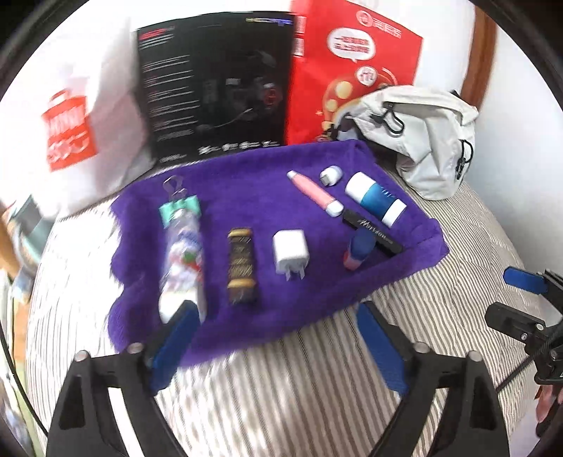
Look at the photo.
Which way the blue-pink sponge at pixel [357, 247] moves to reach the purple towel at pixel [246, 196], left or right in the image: left.
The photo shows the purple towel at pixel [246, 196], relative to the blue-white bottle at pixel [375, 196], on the left.
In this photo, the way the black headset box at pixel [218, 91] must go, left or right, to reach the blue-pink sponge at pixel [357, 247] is right.
